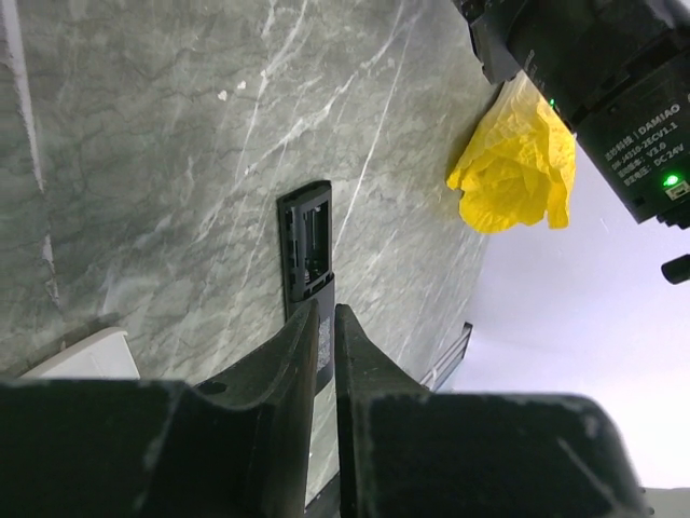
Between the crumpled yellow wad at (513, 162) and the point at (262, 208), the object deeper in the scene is the crumpled yellow wad at (513, 162).
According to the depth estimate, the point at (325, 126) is 9.0 inches from the camera.
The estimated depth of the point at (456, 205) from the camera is 18.1 inches.
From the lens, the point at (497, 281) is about 27.8 inches away.
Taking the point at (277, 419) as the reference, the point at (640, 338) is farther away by 21.3 inches.
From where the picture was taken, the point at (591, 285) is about 24.7 inches away.
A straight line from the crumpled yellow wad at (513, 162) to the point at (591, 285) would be 13.4 inches long.
